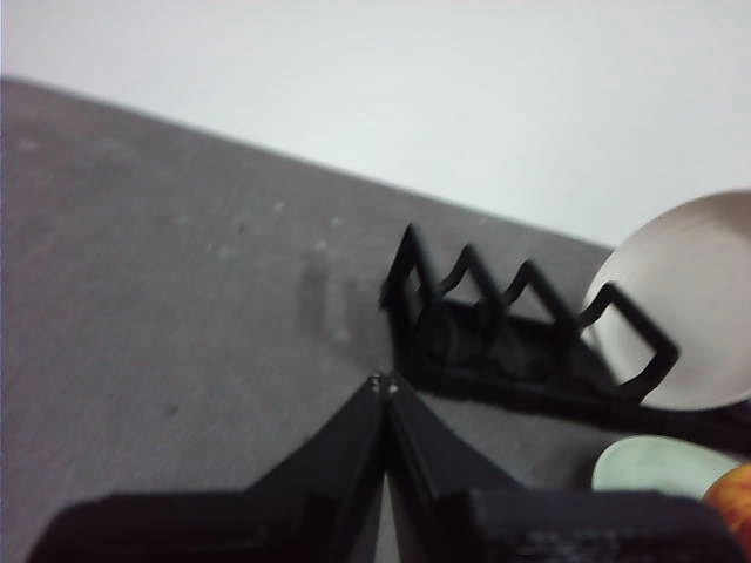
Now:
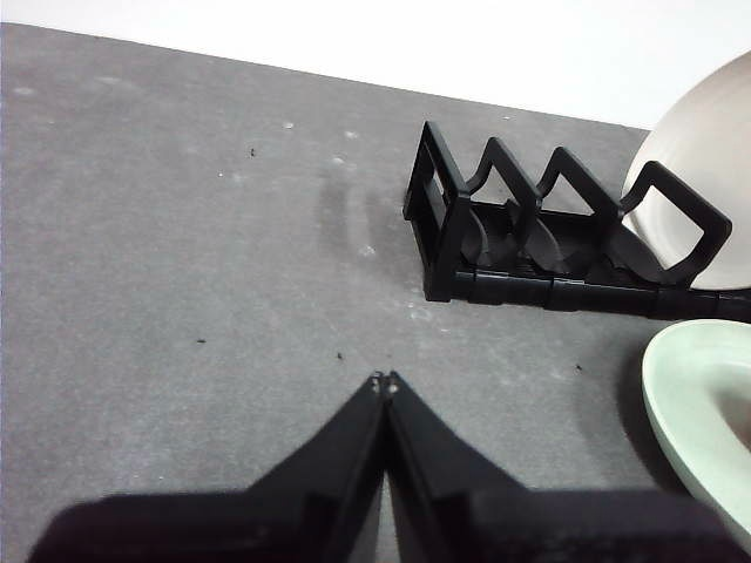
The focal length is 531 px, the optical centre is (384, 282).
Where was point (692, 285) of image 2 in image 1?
[643, 402]
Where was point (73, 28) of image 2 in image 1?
[82, 91]
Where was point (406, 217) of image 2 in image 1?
[382, 307]
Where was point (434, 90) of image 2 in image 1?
[416, 190]
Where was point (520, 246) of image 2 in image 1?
[486, 348]
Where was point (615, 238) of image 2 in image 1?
[574, 350]
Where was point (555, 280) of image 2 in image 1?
[517, 384]
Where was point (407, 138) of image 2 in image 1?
[390, 231]
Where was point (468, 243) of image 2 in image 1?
[439, 339]
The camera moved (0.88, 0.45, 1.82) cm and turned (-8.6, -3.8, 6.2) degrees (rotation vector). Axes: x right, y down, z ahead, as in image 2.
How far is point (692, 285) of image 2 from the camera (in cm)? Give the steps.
In image 1: (643, 402)
Lens distortion: small
Corrected for the turn = (643, 402) rotated by (8.6, 3.8, -6.2) degrees = (690, 292)
Shift in y = 292 - 285 = 7 px, too small to triangulate
Estimated depth ≈ 37.6 cm
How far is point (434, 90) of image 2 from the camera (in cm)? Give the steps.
In image 1: (416, 190)
Lens distortion: small
Corrected for the turn = (416, 190) rotated by (8.6, 3.8, -6.2) degrees = (438, 99)
Shift in y = 99 - 90 = 9 px, too small to triangulate
Estimated depth ≈ 74.1 cm
